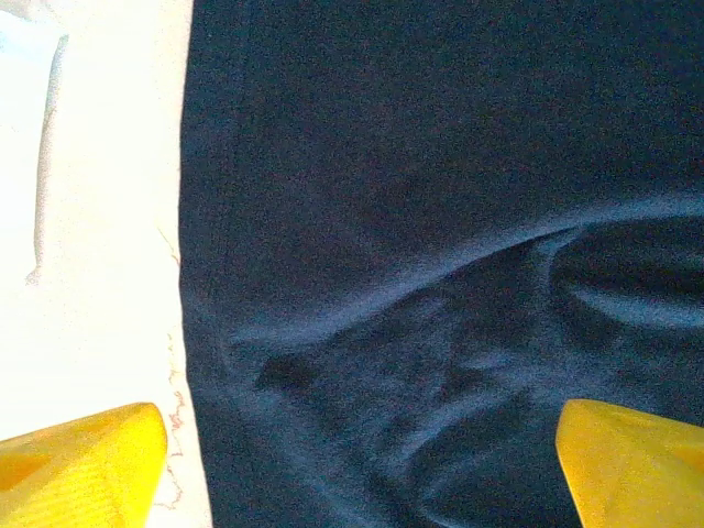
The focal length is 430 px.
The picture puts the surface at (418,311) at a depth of 6.1 inches.
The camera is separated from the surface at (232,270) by 6.7 inches.
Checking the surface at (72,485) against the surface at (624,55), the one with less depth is the surface at (72,485).
